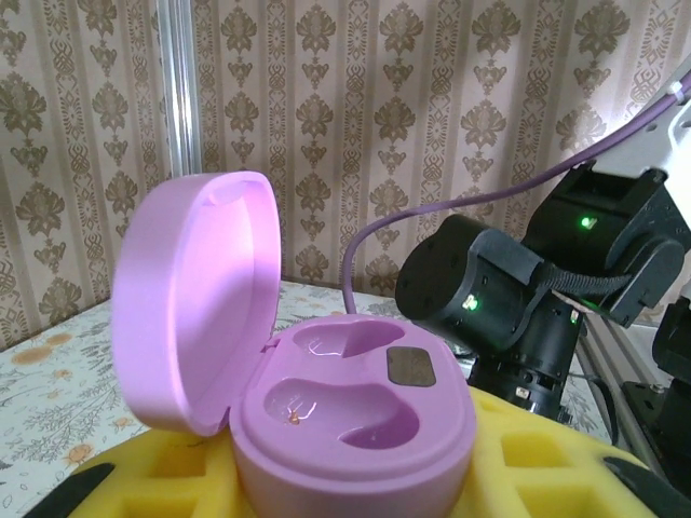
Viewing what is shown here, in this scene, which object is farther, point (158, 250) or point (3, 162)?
point (3, 162)

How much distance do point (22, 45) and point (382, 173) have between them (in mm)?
521

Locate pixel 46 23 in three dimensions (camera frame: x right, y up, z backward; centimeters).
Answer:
(-39.3, 30.7, -54.2)

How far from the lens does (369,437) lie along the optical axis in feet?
0.218

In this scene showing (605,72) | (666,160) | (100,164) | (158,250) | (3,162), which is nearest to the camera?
(158,250)

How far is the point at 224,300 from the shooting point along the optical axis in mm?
85

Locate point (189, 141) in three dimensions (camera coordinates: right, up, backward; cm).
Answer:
(-30.4, 22.4, -79.7)

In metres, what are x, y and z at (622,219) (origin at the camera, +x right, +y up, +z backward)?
(0.158, 0.023, -0.240)

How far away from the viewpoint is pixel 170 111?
76.9 centimetres

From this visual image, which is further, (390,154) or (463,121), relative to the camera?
(390,154)

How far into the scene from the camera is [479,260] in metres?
0.227

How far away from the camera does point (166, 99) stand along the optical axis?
76.2 cm

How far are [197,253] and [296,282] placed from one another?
0.771m

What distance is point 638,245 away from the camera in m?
0.237

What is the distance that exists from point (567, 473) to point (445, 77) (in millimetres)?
683

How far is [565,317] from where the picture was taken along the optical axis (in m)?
0.261

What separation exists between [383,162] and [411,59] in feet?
0.541

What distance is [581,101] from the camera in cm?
61.0

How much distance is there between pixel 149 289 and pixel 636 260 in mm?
263

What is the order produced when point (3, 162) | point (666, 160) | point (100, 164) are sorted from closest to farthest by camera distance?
point (666, 160), point (3, 162), point (100, 164)

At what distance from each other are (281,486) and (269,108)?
0.767 meters

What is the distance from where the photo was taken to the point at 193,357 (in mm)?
69

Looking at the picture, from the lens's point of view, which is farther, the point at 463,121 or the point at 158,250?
the point at 463,121
